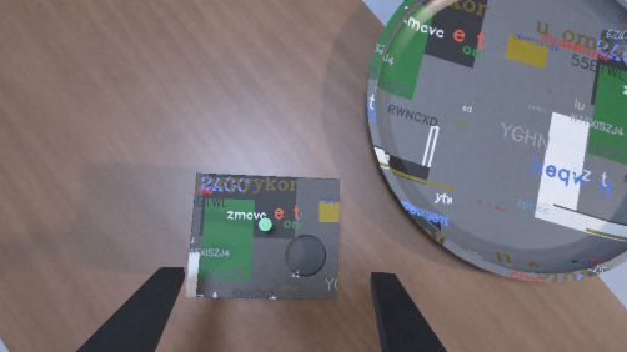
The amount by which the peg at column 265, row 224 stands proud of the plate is 1.7 cm.
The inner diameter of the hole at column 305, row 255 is 1.8 cm.
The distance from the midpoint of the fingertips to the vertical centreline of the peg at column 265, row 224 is 1.8 cm.
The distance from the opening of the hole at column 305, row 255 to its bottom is 0.7 cm.
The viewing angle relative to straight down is 8 degrees.
